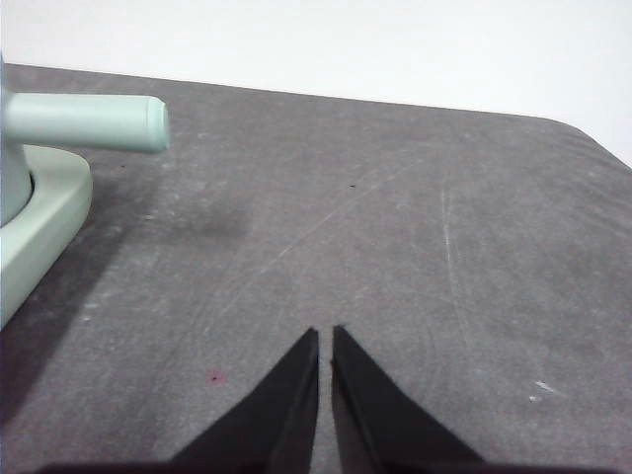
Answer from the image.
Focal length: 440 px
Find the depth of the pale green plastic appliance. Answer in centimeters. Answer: From where the picture was taken, the pale green plastic appliance is about 27.5cm away.
